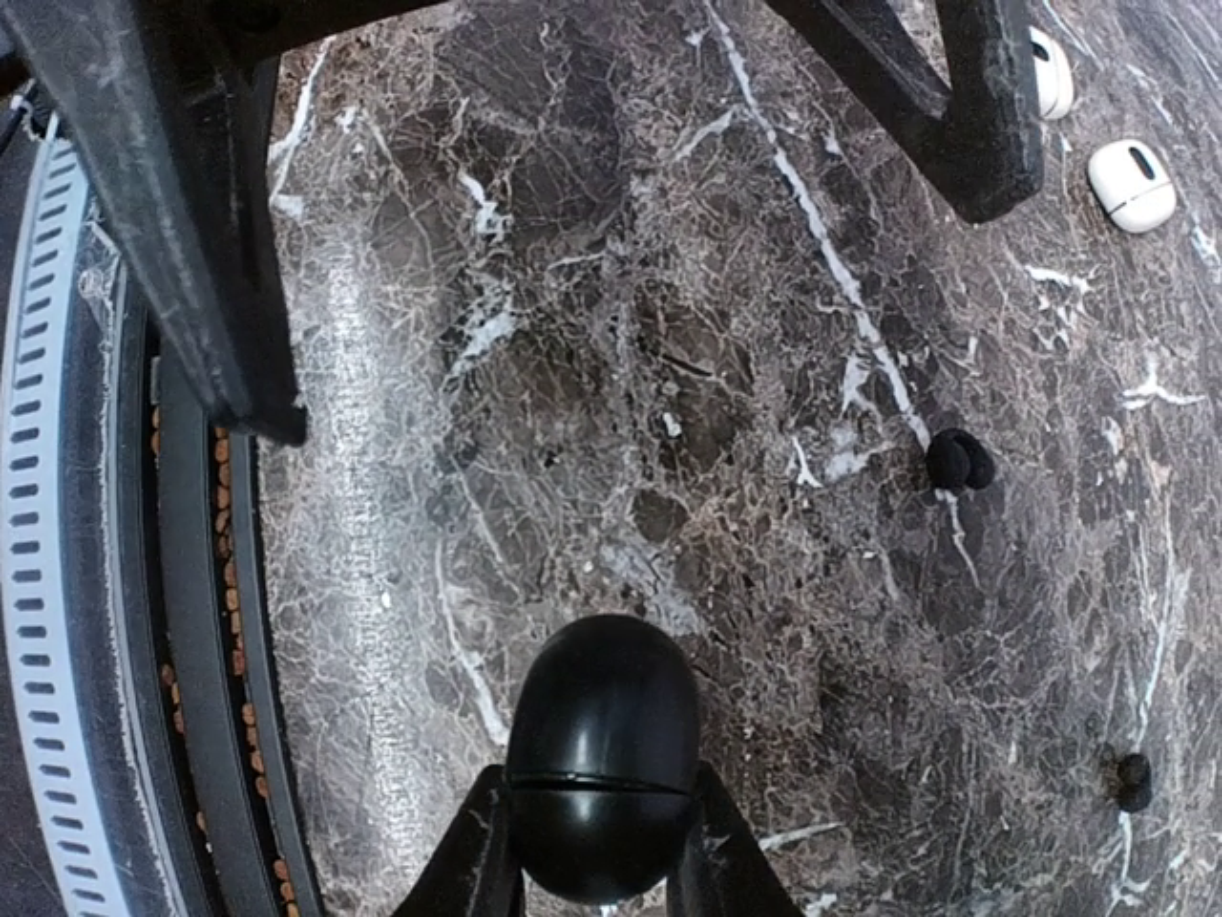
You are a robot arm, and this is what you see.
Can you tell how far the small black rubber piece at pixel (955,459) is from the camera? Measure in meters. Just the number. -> 0.20
